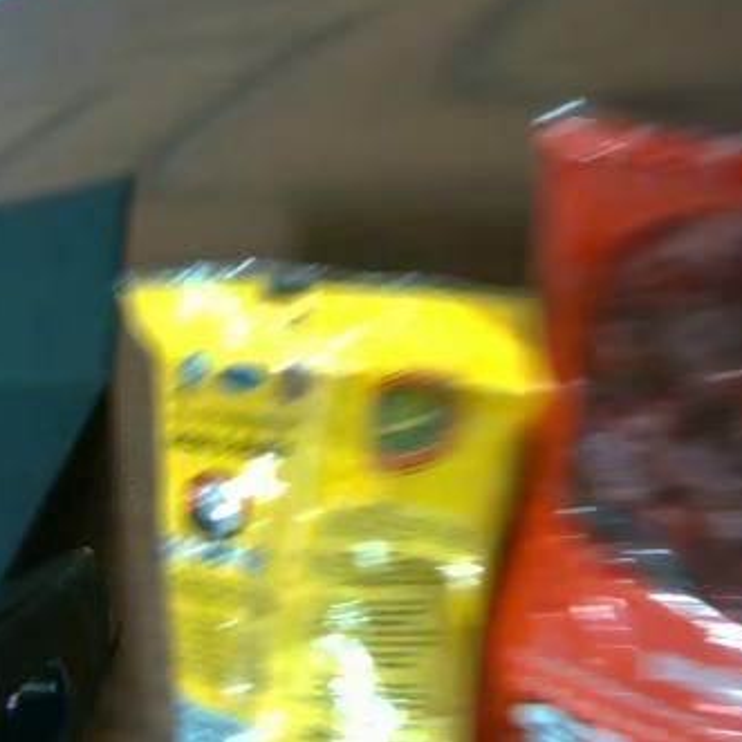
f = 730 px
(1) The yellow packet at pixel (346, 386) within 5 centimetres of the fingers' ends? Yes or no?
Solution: No
